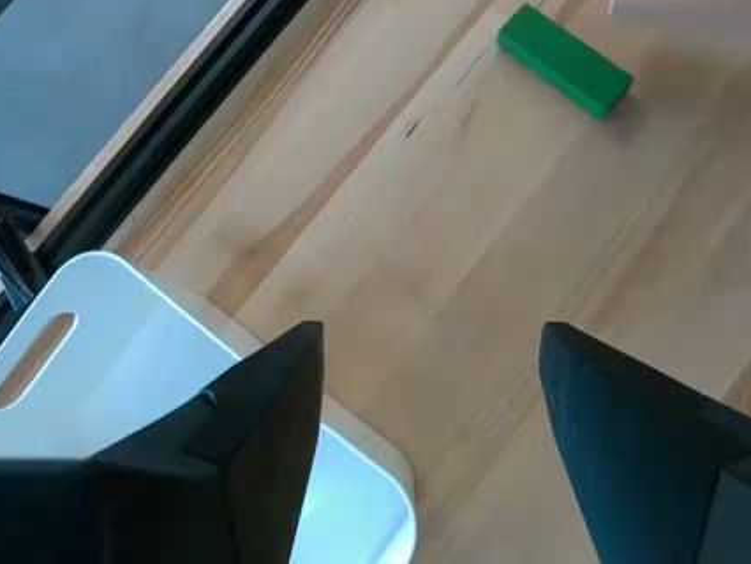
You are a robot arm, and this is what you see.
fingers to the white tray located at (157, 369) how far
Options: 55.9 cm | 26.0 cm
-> 26.0 cm
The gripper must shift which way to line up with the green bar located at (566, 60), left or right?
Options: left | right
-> right
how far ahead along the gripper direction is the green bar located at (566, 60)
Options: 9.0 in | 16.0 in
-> 9.0 in
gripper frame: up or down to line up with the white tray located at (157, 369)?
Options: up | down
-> down
